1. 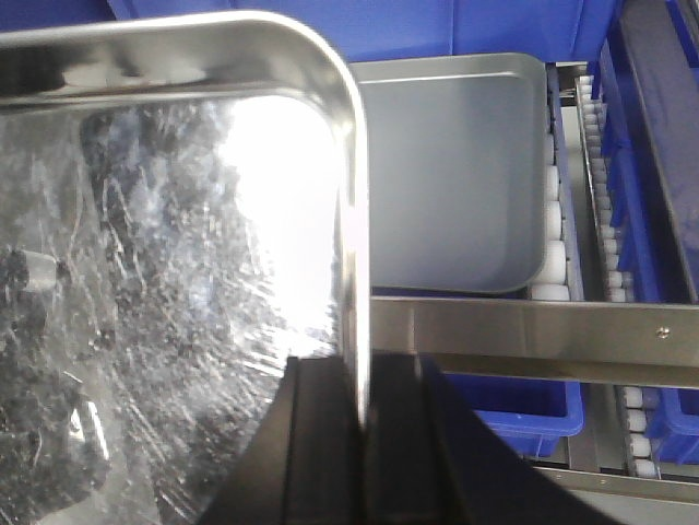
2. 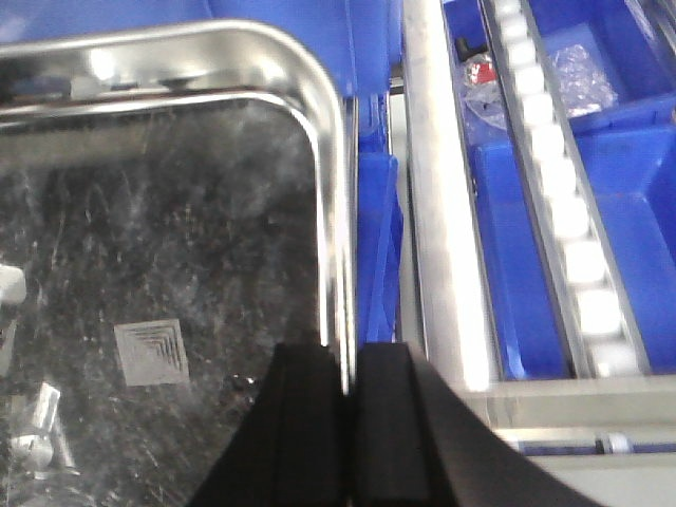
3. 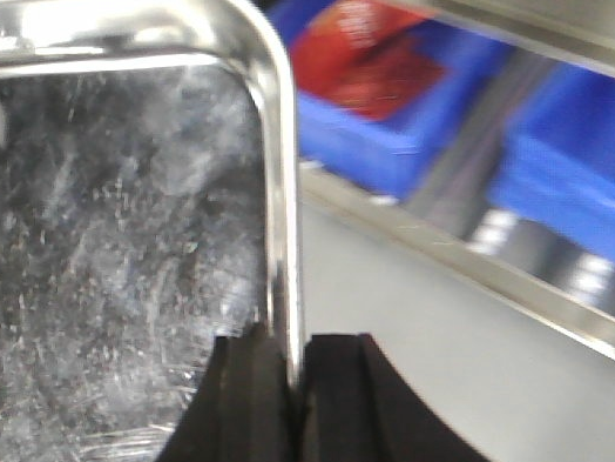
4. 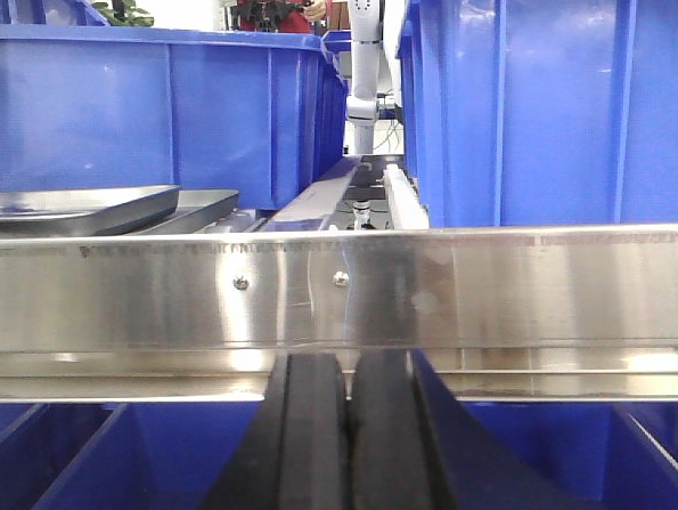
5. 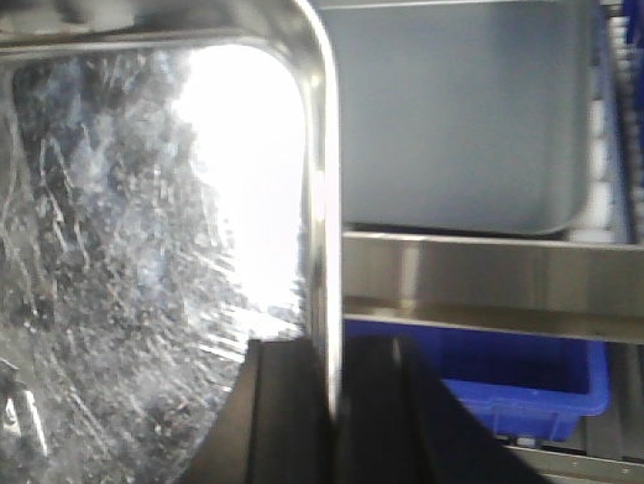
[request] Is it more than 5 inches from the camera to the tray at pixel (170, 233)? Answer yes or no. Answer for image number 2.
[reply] yes
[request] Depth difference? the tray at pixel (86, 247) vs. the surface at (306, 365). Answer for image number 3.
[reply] 2.3 inches
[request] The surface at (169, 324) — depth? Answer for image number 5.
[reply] 5.7 inches
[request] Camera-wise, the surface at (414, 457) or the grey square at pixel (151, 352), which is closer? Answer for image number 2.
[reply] the surface at (414, 457)
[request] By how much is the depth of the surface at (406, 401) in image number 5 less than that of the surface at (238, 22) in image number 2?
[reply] 2.8 inches
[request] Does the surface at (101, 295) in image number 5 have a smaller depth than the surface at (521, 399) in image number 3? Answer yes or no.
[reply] yes
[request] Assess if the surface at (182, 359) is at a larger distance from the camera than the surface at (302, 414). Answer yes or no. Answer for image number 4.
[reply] yes
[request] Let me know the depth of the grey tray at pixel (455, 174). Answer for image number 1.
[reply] 16.0 inches
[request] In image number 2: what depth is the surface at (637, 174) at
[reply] 33.9 inches
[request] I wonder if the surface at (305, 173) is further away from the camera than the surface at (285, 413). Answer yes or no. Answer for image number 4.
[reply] yes
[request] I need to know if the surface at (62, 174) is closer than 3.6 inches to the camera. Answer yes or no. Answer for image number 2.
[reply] no
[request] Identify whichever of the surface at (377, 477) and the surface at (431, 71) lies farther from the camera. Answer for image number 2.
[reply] the surface at (431, 71)
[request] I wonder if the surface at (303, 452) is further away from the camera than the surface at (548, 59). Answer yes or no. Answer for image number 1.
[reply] no
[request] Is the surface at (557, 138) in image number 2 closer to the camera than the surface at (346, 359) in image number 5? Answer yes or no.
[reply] no
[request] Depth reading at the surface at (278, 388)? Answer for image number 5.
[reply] 3.8 inches
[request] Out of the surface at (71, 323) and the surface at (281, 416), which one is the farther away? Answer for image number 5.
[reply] the surface at (71, 323)
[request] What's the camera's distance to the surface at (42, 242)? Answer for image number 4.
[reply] 12.1 inches
